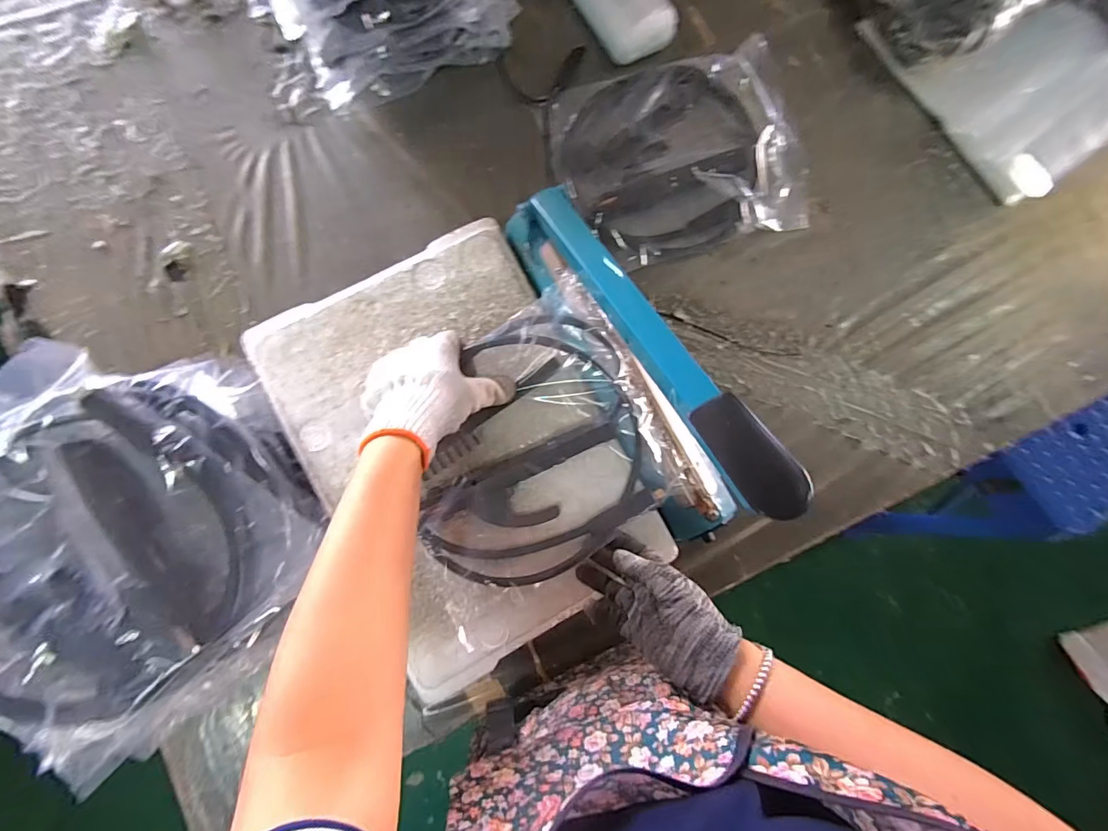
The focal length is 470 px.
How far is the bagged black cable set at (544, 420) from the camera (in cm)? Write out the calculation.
Edges: (422, 542), (633, 396)
Physical size ≈ 25.0 cm
Size in the image = √((633 - 422)² + (542 - 396)²) = 257 px
Depth = focal length · physical size / size in the image = 470 · 25.0 / 257 = 45.7 cm
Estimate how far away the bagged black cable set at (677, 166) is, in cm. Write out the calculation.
Edges: (566, 195), (792, 127)
Physical size ≈ 28.3 cm
Size in the image = √((792 - 566)² + (195 - 127)²) = 236 px
Depth = focal length · physical size / size in the image = 470 · 28.3 / 236 = 56.4 cm
